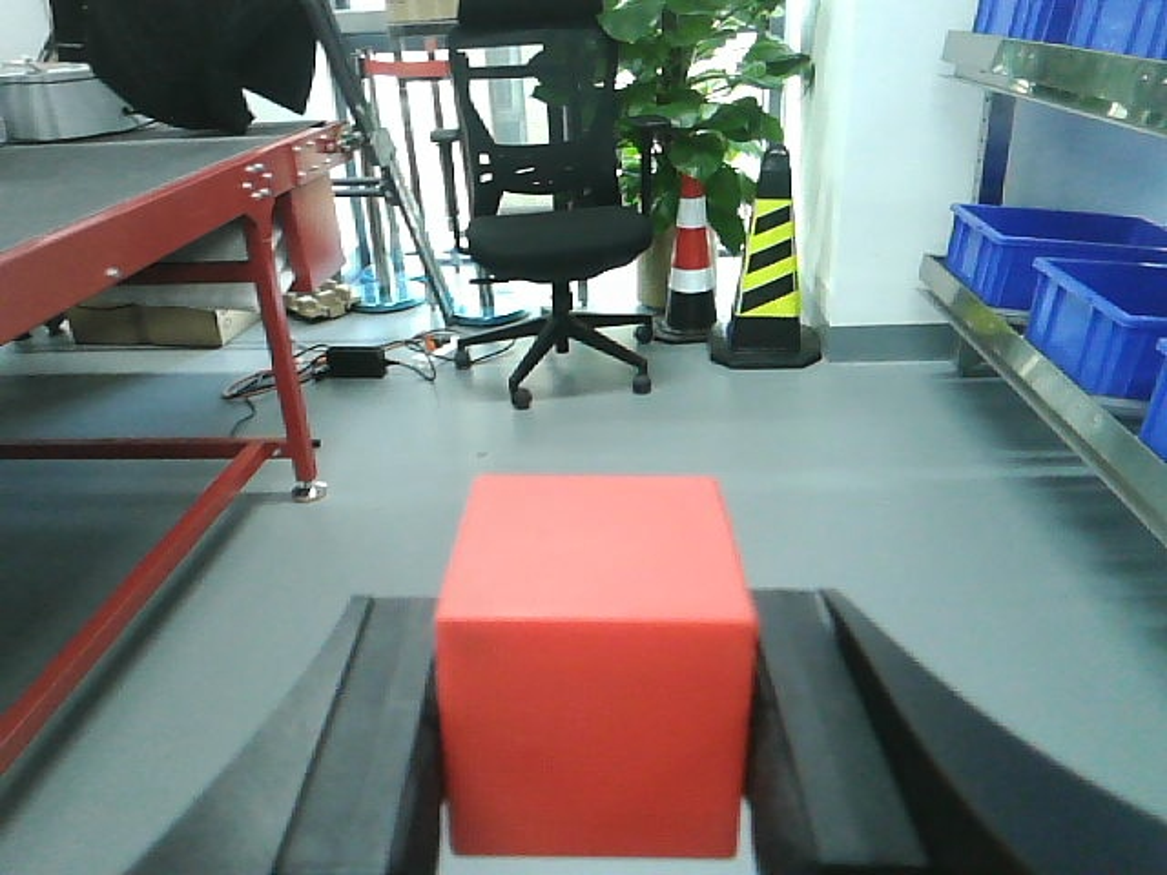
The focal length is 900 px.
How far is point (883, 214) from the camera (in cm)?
251.1
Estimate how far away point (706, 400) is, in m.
2.524
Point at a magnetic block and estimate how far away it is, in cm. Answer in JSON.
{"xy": [597, 620], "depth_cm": 9.4}
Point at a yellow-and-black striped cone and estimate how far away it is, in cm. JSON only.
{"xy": [763, 336], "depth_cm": 275.6}
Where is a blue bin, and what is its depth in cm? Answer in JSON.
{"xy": [1100, 310], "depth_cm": 153.8}
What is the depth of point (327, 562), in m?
1.912
